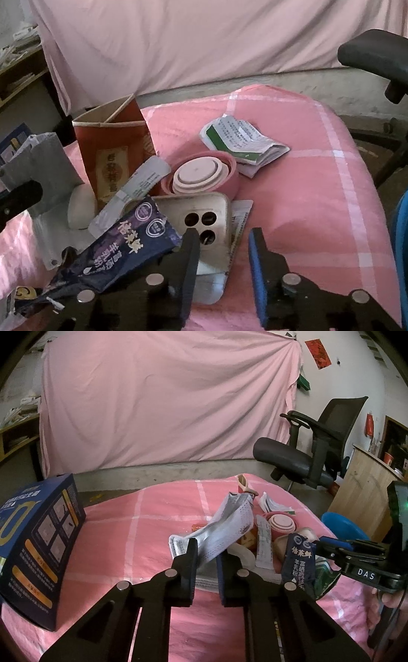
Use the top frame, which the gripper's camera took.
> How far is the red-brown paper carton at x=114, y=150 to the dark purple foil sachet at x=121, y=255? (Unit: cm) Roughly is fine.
The vector from the red-brown paper carton at x=114, y=150 to the dark purple foil sachet at x=121, y=255 has a length of 9cm.
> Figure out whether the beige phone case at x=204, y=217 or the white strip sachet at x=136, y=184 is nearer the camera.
For the white strip sachet at x=136, y=184 versus the beige phone case at x=204, y=217, closer to the camera is the beige phone case.
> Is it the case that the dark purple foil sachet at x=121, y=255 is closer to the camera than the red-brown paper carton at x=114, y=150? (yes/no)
Yes.
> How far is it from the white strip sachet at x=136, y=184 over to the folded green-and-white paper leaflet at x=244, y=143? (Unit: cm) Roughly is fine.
Measured in 3D, the distance from the white strip sachet at x=136, y=184 to the folded green-and-white paper leaflet at x=244, y=143 is 10cm.
